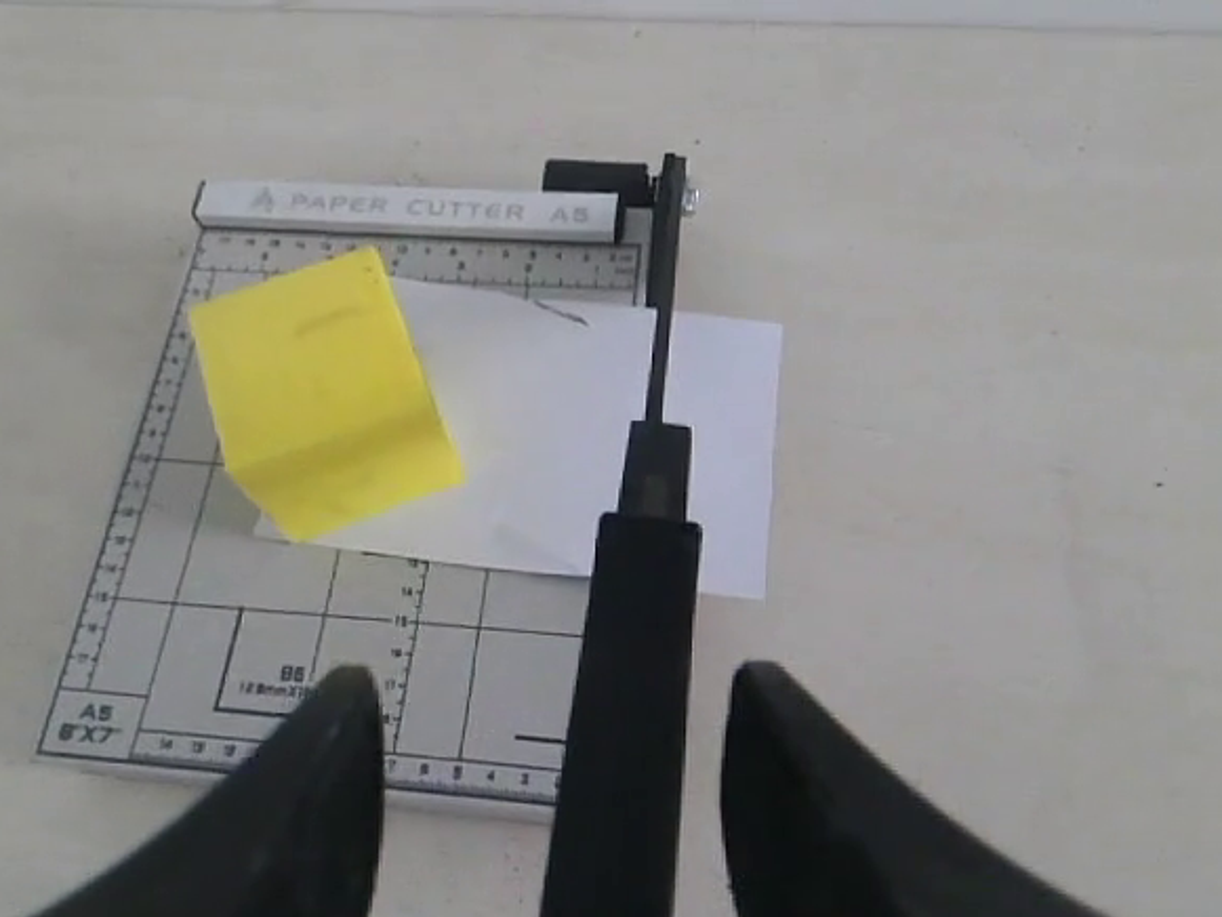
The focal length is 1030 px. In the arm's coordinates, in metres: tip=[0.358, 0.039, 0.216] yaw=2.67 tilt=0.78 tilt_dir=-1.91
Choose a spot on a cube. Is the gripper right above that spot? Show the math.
Cube: pixel (327, 394)
Going straight down, the gripper lands at: (627, 855)
Gap right in the picture ≈ -0.082 m
Gap up in the picture ≈ 0.119 m
Picture right, in the arm's axes = (cos(yaw), sin(yaw)) = (cos(2.67), sin(2.67)) = (-0.891, 0.454)
Picture up, in the arm's axes = (-sin(yaw), cos(yaw)) = (-0.454, -0.891)
Move = gap right × picture right + gap up × picture up = -0.082 × (-0.891, 0.454) + 0.119 × (-0.454, -0.891) = (0.019, -0.143) m
Target = tip + move = (0.358, 0.039) + (0.019, -0.143) = (0.377, -0.104) m
Distance to move = √(0.019² + (-0.143)²) = 0.144 m
Lined up (within 0.02 m)? 0.144 ≥ 0.02, so no
